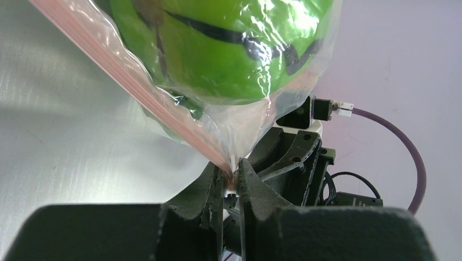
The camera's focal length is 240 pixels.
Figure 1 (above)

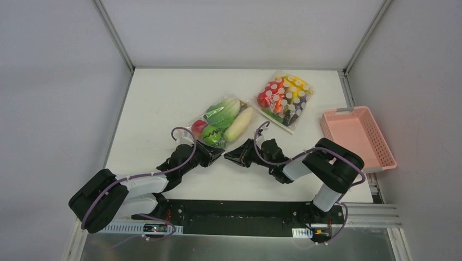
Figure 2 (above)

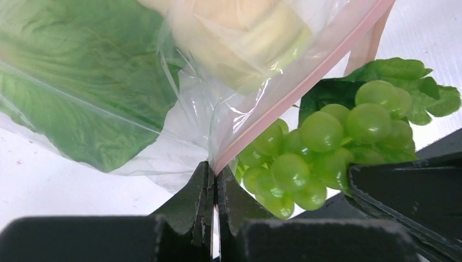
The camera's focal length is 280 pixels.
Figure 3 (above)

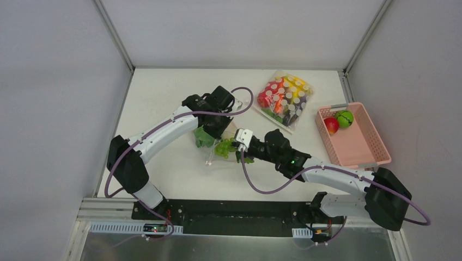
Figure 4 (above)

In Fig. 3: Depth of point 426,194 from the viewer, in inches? 4.4
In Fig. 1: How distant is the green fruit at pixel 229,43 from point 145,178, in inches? 6.4
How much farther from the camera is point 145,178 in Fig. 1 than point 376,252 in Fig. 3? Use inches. 7.1
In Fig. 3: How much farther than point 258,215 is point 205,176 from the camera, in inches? 1.5
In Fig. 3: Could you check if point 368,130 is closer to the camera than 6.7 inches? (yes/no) Yes
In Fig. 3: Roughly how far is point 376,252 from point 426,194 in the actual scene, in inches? 4.2
